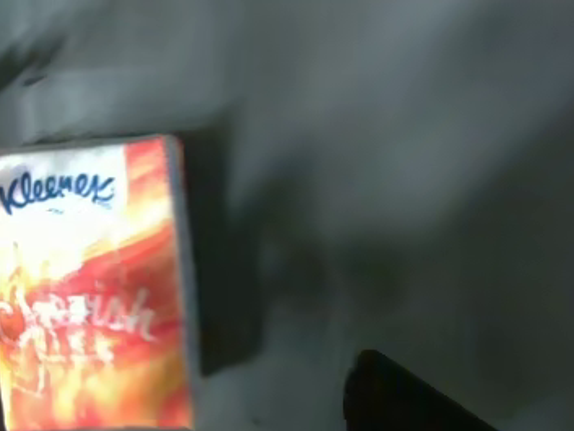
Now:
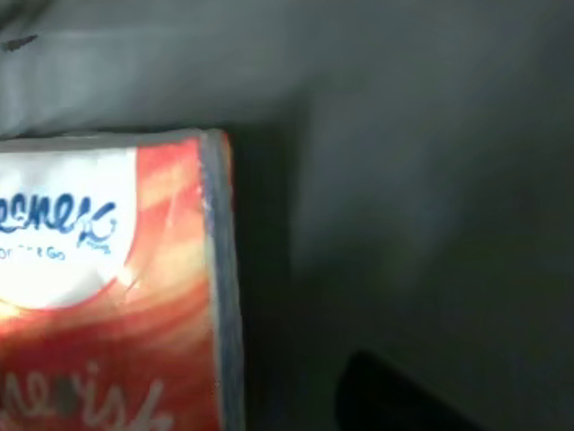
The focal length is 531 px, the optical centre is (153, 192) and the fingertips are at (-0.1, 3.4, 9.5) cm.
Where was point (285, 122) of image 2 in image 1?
[218, 130]
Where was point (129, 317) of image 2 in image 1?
[122, 250]
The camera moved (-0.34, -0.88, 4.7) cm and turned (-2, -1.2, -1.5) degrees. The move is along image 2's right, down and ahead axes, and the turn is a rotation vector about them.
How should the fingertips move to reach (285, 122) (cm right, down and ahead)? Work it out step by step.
In image 1: (218, 130)
Lens distortion: small
Corrected for the turn = (218, 130) rotated by (2, 1.2, 1.5) degrees = (232, 113)
Shift in x = 232 − 285 = -53 px
Pixels from centre = 232 − 153 = 79 px
Depth = (focal length × move right − pixels from centre × move ahead) ÷ shift = (531 × (-0.34) − 79 × 4.7) ÷ (-53) = (-180.54 − 371.3) ÷ (-53) = -551.84 ÷ (-53) = 10.4 cm
Right of the camera = (x − centre x) × depth ÷ focal length = (285 − 153) × 10.4 ÷ 531 = 2.6 cm
Down from the camera = (y − centre y) × depth ÷ focal length = (122 − 192) × 10.4 ÷ 531 = -1.4 cm
Offset = (right, down, depth) − fingertips = (2.6, -1.4, 10.4) − (-0.1, 3.4, 9.5) = (2.7, -4.8, 0.9) cm
Between the fingers? no
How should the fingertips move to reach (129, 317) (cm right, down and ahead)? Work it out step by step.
In image 1: (122, 250)
Lens distortion: small
Corrected for the turn = (122, 250) rotated by (2, 1.2, 1.5) degrees = (132, 231)
Shift in y = 231 − 317 = -86 px
Pixels from centre = 231 − 192 = 39 px
Depth = (focal length × move down − pixels from centre × move ahead) ÷ shift = (531 × (-0.88) − 39 × 4.7) ÷ (-86) = (-467.28 − 183.3) ÷ (-86) = -650.58 ÷ (-86) = 7.6 cm
Right of the camera = (x − centre x) × depth ÷ focal length = (129 − 153) × 7.6 ÷ 531 = -0.3 cm
Down from the camera = (y − centre y) × depth ÷ focal length = (317 − 192) × 7.6 ÷ 531 = 1.8 cm
Offset = (right, down, depth) − fingertips = (-0.3, 1.8, 7.6) − (-0.1, 3.4, 9.5) = (-0.2, -1.6, -1.9) cm
Between the fingers? no
